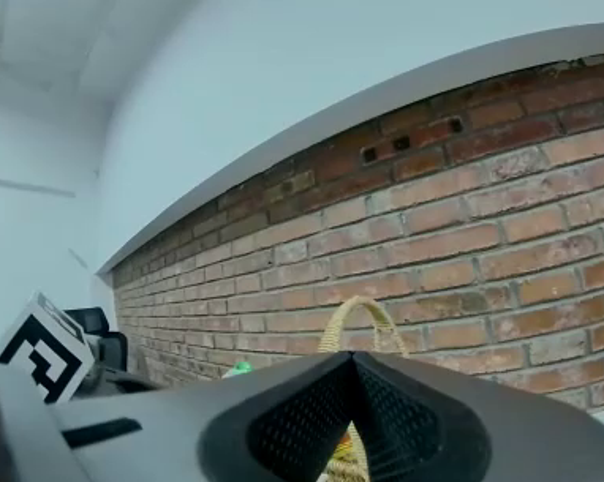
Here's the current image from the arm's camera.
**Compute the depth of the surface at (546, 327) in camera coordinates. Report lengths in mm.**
270mm

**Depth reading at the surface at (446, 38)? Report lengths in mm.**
274mm

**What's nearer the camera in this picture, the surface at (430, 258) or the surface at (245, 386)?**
the surface at (245, 386)

